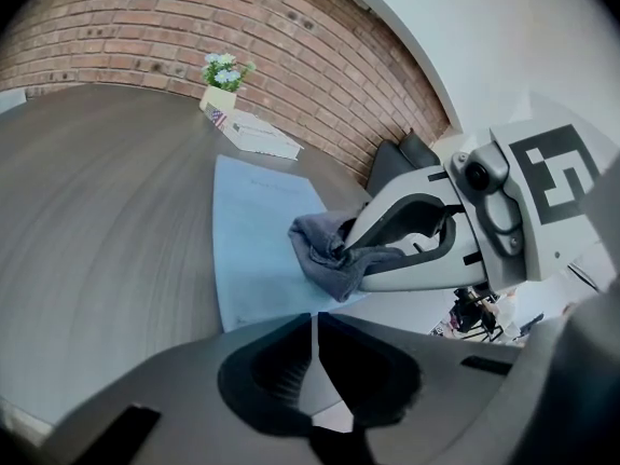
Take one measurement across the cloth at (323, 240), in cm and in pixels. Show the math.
Real size ≈ 7.4 cm
Opposite edges: (296, 219), (365, 272)
Size in pixels = sqrt((365 - 296)^2 + (272 - 219)^2) = 87 px
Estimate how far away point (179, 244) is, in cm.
9.7
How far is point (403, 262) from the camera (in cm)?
10.6
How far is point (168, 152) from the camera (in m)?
0.155
